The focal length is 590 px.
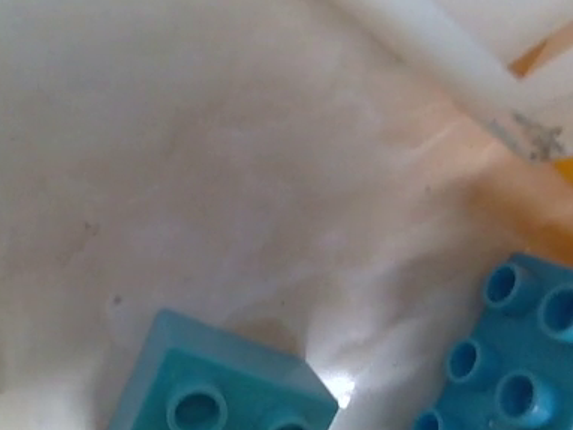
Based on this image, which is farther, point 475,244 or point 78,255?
point 475,244

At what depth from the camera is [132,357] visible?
0.11 metres

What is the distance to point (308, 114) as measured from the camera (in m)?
0.11

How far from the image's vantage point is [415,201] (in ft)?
0.39

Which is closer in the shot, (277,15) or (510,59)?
(510,59)

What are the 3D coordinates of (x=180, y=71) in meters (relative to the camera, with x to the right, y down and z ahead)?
(-0.019, -0.025, 0.102)

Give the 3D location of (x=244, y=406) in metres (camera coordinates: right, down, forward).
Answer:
(-0.007, 0.031, 0.093)

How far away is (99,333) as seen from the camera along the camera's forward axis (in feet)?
0.34

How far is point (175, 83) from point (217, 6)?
0.01 meters

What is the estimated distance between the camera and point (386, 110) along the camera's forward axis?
0.11m

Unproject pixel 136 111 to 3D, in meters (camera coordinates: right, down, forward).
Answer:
(-0.026, -0.018, 0.101)

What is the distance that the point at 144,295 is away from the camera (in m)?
0.11

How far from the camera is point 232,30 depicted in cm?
10.4

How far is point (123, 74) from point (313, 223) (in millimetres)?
44

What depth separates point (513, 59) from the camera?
0.276 feet

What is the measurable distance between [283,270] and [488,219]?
4.3 cm

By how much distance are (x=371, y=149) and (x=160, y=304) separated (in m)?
0.05

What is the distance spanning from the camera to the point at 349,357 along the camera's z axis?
4.70 inches

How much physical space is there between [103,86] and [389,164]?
0.06 metres

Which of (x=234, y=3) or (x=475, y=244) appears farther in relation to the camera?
(x=475, y=244)
